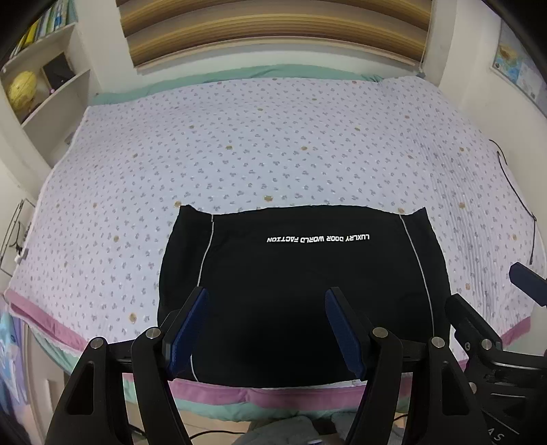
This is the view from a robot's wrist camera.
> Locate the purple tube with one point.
I can't find the purple tube in this picture.
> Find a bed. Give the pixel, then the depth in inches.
column 274, row 143, 21 in
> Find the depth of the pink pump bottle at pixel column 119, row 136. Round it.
I can't find the pink pump bottle in this picture.
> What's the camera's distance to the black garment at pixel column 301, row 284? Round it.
11 in
